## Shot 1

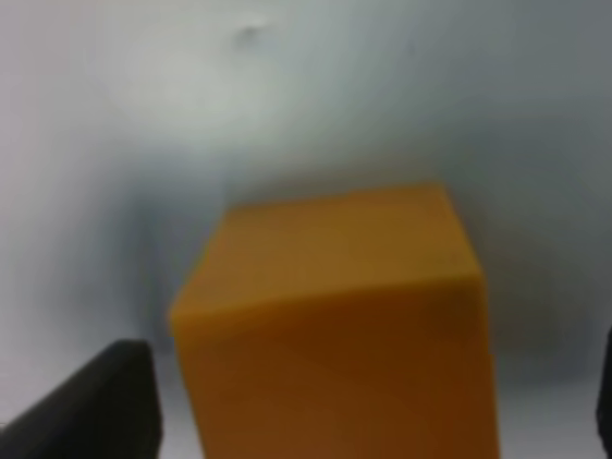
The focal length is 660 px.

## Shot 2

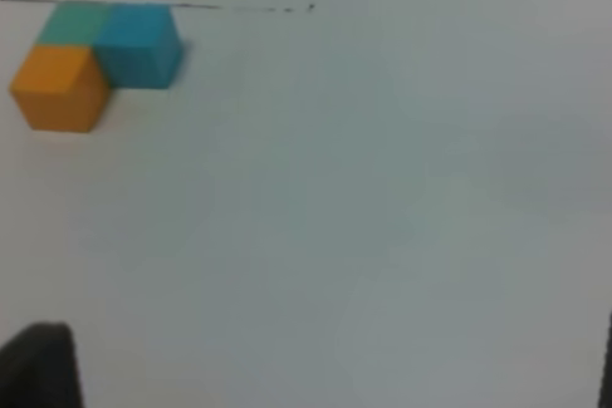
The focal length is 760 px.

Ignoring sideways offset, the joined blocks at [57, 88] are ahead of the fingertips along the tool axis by 347 mm.
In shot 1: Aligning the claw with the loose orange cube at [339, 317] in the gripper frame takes 5 mm to the left and 25 mm up.
